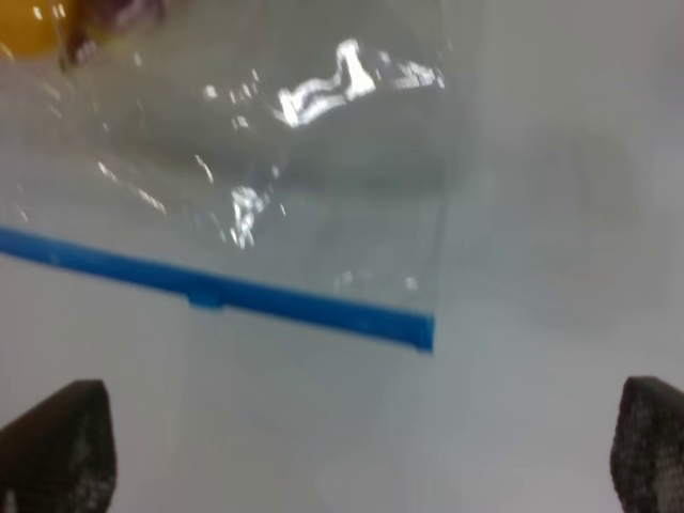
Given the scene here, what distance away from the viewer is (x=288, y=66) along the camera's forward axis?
0.240 metres

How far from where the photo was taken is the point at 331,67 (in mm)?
232

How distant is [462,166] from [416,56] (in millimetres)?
40

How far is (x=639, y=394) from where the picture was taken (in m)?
0.110

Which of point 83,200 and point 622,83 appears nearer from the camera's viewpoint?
point 622,83

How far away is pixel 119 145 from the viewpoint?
0.924ft

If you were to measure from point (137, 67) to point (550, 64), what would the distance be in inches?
6.54

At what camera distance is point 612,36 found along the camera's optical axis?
0.626ft

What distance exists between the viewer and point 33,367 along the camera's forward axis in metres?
0.327

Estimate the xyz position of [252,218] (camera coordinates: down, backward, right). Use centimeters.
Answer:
(-1.7, -25.8, -3.5)

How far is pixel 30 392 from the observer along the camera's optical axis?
33.0cm

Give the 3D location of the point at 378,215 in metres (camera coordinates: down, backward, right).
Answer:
(-0.016, -0.232, 0.014)

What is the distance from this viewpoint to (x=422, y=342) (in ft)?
0.763

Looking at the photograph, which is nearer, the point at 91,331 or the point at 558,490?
the point at 558,490

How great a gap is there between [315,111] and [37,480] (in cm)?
17.1

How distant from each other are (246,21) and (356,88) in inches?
2.08

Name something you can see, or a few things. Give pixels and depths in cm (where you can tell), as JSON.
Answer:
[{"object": "strip", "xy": [422, 328]}, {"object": "bag", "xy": [354, 160], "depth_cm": 23.3}]
